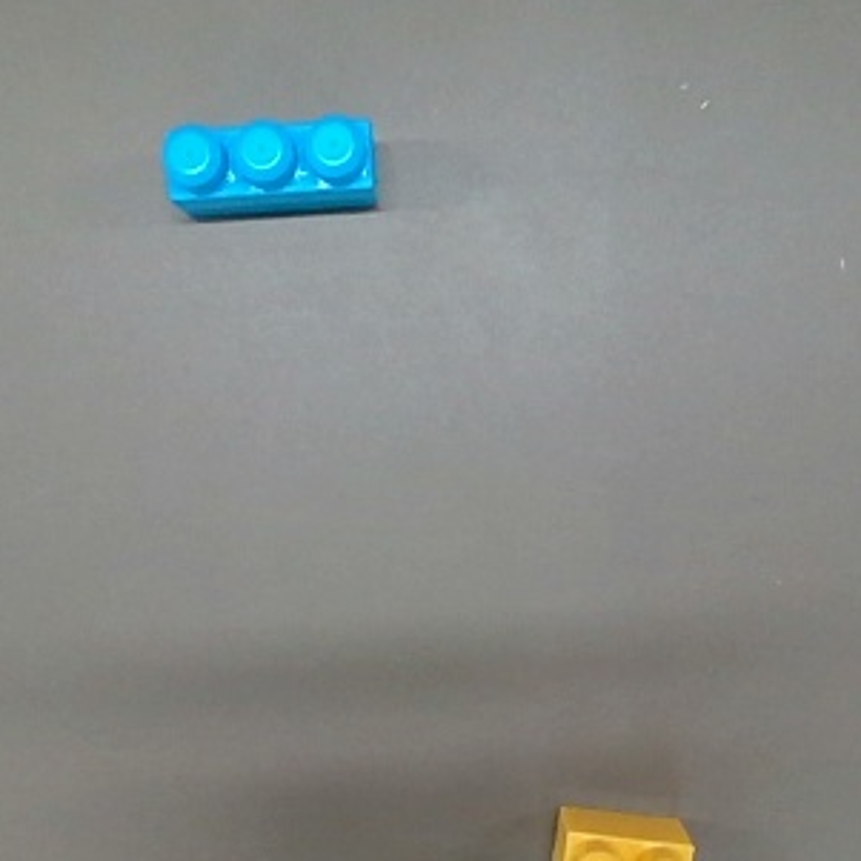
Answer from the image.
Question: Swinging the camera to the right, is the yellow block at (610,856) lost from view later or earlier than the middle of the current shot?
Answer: later

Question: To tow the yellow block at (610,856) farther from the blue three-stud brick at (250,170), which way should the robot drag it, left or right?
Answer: right

